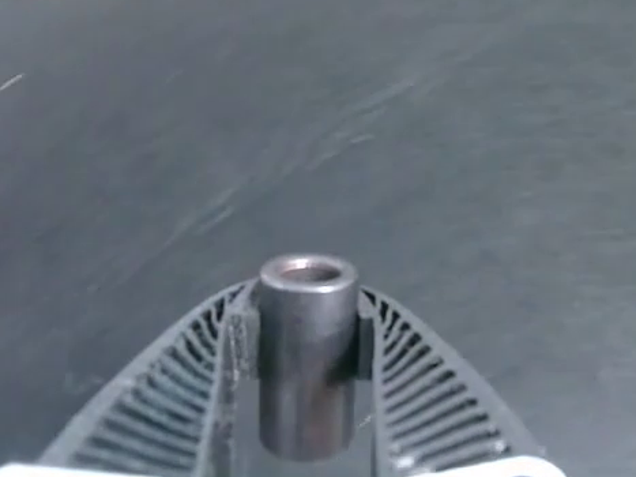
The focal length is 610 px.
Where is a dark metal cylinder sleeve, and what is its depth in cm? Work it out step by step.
Position in the image: (303, 356)
Endpoints: (306, 255), (306, 461)
Span in the image = 461 - 255 = 206 px
Real span: about 4.2 cm
Depth = focal length * real span / span in the image = 610 * 4.2 / 206 = 12.4 cm
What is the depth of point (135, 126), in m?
0.309
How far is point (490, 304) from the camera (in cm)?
24.9
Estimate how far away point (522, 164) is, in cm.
28.2
